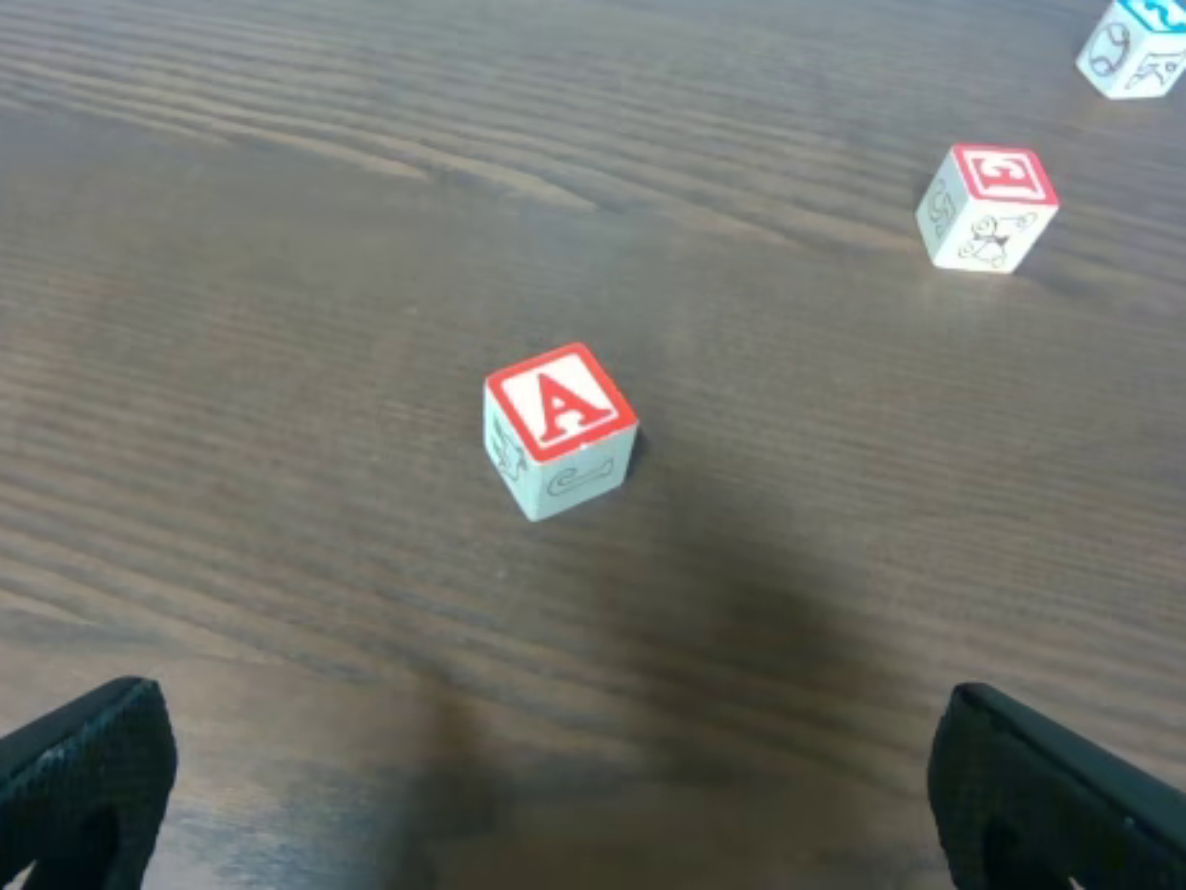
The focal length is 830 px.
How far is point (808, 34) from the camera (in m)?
0.373
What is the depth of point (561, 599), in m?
0.213
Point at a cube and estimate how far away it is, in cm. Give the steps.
Pixel: (558, 418)
Opposite edges: (529, 360), (588, 496)
Size in the image = √((588 - 529)² + (496 - 360)²) = 148 px
Physical size ≈ 3.9 cm
Depth = focal length · physical size / size in the image = 830 · 3.9 / 148 = 21.9 cm
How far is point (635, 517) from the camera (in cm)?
22.7
